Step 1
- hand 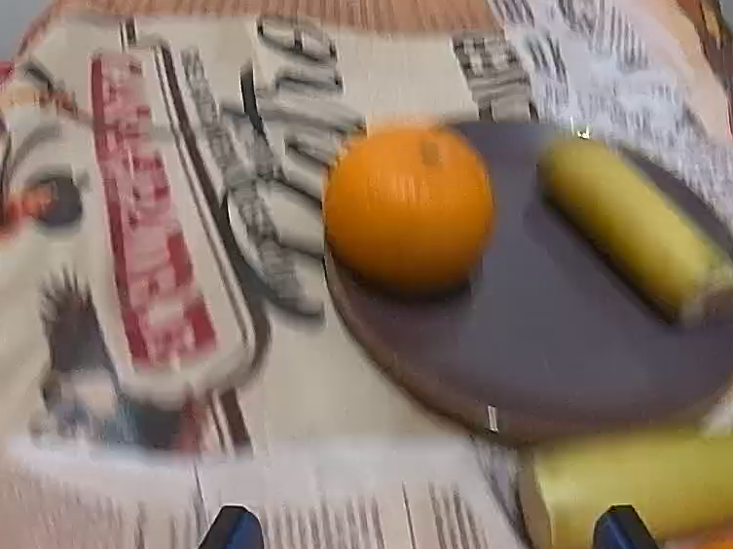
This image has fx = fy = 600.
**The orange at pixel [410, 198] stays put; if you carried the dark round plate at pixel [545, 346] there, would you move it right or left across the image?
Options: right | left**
left

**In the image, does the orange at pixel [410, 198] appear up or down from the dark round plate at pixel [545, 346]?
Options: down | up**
up

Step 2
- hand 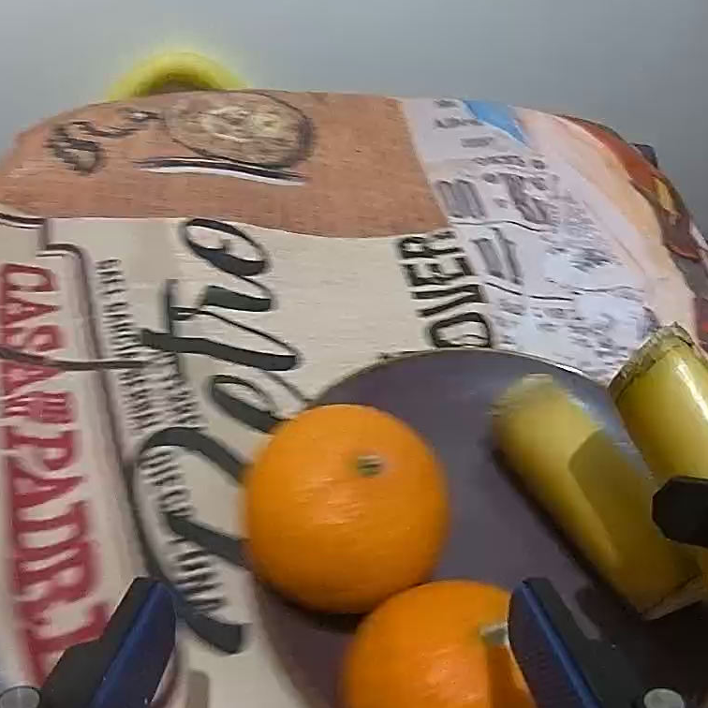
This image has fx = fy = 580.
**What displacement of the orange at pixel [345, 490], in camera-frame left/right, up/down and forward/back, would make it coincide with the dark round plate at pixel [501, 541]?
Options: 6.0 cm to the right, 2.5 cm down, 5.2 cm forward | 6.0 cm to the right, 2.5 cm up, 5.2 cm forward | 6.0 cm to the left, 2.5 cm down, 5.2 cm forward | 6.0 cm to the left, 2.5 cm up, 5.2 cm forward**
6.0 cm to the right, 2.5 cm down, 5.2 cm forward

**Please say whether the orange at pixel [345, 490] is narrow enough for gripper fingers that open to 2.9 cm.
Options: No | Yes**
No

